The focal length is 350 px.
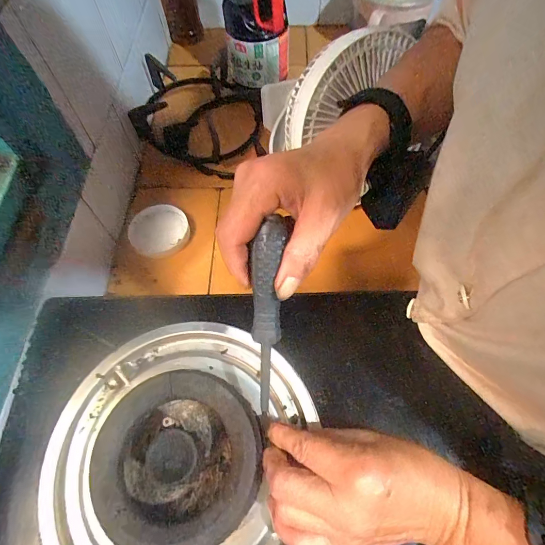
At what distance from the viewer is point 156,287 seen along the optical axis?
1.430 feet

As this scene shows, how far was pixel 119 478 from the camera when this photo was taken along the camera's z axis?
235 mm

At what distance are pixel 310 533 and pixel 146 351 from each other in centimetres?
18.6

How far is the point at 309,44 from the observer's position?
0.725 metres

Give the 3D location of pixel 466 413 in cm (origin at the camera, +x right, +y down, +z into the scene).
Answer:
(15.2, 11.0, 27.1)

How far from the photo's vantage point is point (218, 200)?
1.684 ft

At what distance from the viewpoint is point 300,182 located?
0.195 m

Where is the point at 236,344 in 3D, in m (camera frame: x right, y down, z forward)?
(-0.032, 0.063, 0.305)

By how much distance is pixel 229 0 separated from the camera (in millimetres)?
577

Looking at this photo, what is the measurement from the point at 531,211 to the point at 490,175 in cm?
2.8

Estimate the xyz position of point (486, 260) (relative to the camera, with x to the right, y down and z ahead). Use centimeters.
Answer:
(12.5, -0.7, 20.2)

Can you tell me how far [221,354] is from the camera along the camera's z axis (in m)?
0.305

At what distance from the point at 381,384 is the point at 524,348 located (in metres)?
0.116

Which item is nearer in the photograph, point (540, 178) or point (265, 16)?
point (540, 178)

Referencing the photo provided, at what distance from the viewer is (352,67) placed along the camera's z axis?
37.0 centimetres

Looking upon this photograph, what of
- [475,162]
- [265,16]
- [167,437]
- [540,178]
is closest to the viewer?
[540,178]

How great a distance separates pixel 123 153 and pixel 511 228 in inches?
19.11

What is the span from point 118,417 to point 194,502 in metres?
0.081

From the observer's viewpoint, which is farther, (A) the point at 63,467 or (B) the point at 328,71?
(B) the point at 328,71

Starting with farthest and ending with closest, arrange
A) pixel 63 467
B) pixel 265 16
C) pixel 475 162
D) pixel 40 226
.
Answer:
pixel 265 16, pixel 40 226, pixel 63 467, pixel 475 162

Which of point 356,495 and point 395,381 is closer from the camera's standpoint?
point 356,495

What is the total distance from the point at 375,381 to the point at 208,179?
38.5 centimetres

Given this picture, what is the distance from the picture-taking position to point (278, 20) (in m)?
0.554
